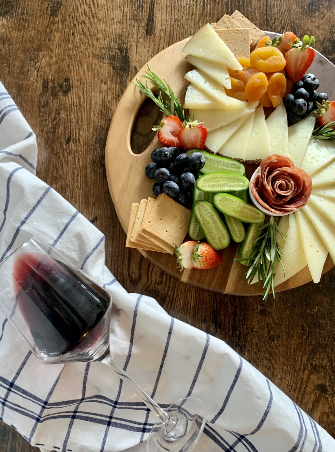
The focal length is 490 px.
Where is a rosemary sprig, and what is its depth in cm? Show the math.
Location: (266, 256)
Opposite edges: (263, 299), (271, 215)
Size in pixels = √((271 − 263)² + (299 − 215)²) = 84 px
True size ≈ 9.0 cm
Depth = focal length × true size / size in pixels = 490 × 9.0 / 84 = 52.5 cm
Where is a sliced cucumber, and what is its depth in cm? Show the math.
Location: (218, 163)
Opposite edges: (186, 152), (245, 171)
Size in pixels = √((245 − 186)² + (171 − 152)²) = 62 px
True size ≈ 6.7 cm
Depth = focal length × true size / size in pixels = 490 × 6.7 / 62 = 53.0 cm
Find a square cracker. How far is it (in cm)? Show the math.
Location: (168, 221)
Opposite edges: (159, 198), (177, 246)
Size in pixels = √((177 − 159)² + (246 − 198)²) = 51 px
True size ≈ 5.5 cm
Depth = focal length × true size / size in pixels = 490 × 5.5 / 51 = 52.8 cm
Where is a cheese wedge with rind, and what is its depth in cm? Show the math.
Location: (311, 246)
Opposite edges: (300, 209), (320, 278)
Size in pixels = √((320 − 300)² + (278 − 209)²) = 72 px
True size ≈ 7.7 cm
Depth = focal length × true size / size in pixels = 490 × 7.7 / 72 = 52.4 cm
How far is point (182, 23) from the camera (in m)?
0.580
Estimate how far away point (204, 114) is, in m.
0.542
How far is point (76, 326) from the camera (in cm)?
39.1
